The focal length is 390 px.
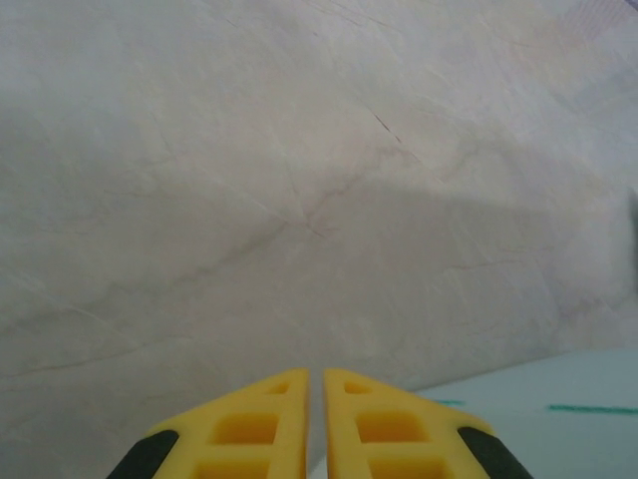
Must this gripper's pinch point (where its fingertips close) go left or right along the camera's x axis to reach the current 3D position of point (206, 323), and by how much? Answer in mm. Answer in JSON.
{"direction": "left", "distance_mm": 34}

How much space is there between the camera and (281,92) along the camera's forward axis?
15.6 cm

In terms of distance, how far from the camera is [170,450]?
0.191 ft

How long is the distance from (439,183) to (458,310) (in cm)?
6.3

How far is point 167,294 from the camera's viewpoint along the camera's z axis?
11.8 cm

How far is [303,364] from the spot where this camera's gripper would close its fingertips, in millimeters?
44

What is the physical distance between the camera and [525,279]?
0.708ft

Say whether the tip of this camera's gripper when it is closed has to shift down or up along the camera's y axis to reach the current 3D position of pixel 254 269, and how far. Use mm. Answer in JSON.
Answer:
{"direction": "up", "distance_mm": 25}

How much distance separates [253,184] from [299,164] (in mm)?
22

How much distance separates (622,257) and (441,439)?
1.009ft

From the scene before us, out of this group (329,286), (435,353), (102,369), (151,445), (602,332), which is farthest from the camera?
(602,332)

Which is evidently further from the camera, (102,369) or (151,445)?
(102,369)

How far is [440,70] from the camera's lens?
0.22 metres

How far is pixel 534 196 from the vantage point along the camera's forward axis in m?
0.24

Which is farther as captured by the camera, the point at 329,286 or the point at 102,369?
the point at 329,286

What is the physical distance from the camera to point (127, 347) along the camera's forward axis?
109 mm

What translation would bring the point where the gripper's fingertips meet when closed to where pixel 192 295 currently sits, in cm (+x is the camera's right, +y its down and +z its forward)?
(-3.8, -1.8, 2.9)

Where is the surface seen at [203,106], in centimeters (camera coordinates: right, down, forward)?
(-3.9, -4.7, 13.7)

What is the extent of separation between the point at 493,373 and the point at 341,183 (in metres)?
0.12

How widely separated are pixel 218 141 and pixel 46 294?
7.1cm

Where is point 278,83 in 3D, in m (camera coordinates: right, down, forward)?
(-0.014, -0.063, 0.156)

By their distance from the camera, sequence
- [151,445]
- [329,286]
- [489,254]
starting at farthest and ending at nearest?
[489,254] > [329,286] > [151,445]

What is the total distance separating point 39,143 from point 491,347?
0.20m

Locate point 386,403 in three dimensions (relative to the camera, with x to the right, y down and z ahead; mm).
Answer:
(13, 30, 72)

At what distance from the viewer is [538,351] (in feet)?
0.68

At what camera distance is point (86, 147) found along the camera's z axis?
115 mm

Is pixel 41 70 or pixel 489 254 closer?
pixel 41 70
